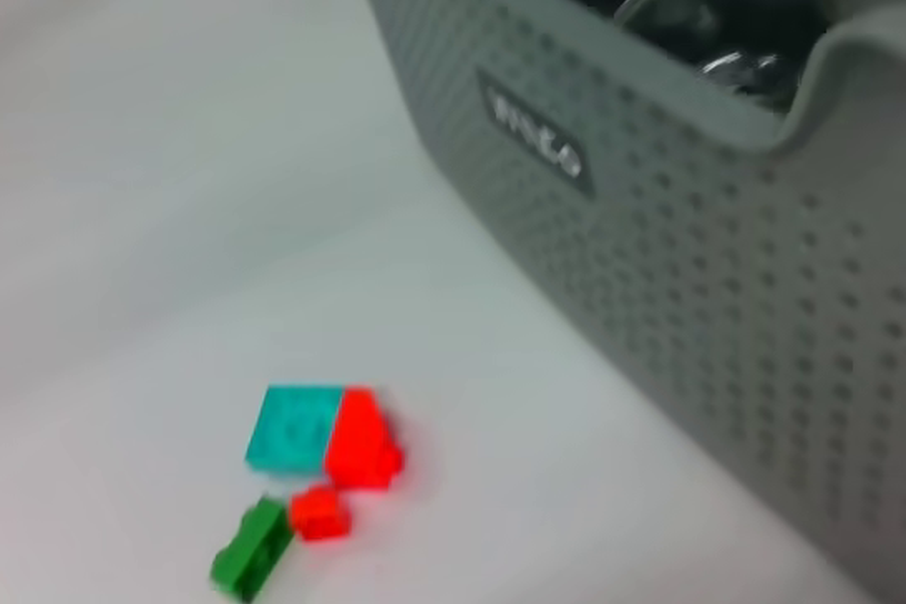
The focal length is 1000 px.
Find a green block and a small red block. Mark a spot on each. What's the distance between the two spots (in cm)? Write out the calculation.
Green block: at (244, 566), depth ≈ 31.0 cm
Small red block: at (317, 513), depth ≈ 31.5 cm
Offset in the image plane ≈ 2.6 cm
Depth offset = 31.5 - 31.0 = 0.5 cm
Total distance = √(offset in the image plane² + depth offset²) = √(2.6² + 0.5²) = 2.6 cm
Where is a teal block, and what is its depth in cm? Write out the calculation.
Location: (299, 414)
Opposite edges: (280, 473), (305, 387)
Size in pixels = √((305 - 280)² + (473 - 387)²) = 90 px
Real size ≈ 3.2 cm
Depth = focal length · real size / size in pixels = 1000 · 3.2 / 90 = 35.6 cm
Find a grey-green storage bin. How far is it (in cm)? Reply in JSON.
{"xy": [719, 239], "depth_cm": 22.2}
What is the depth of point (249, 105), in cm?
50.5
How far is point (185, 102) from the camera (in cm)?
52.4
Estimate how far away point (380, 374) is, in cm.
36.3
